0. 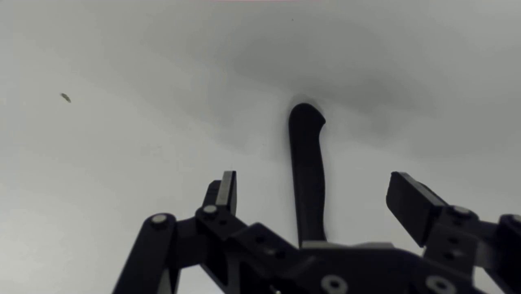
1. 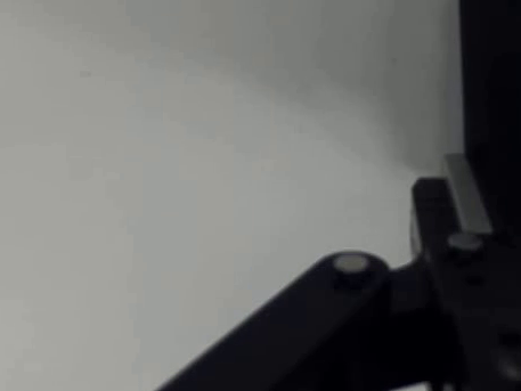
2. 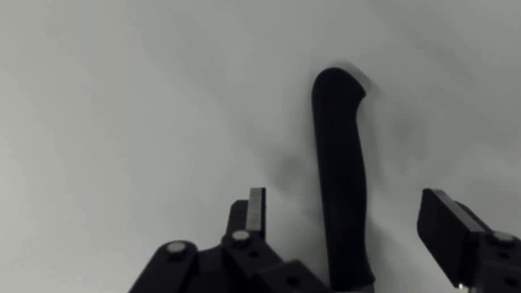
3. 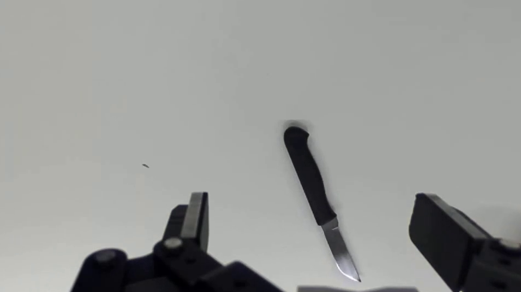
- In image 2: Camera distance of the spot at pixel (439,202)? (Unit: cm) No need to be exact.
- approximately 15 cm
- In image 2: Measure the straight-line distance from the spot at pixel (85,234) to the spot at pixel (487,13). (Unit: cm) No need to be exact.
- approximately 22 cm
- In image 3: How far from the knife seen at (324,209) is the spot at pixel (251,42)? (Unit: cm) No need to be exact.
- approximately 18 cm
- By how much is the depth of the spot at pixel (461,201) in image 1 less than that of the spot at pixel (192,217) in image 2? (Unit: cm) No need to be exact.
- 5 cm
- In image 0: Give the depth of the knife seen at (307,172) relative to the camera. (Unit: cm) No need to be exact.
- approximately 18 cm
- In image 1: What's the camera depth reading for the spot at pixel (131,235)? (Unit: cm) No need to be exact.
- approximately 19 cm
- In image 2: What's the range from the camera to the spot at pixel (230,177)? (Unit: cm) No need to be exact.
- approximately 19 cm
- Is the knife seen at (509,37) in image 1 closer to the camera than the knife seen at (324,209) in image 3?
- yes
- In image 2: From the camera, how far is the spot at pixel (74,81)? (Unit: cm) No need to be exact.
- approximately 19 cm
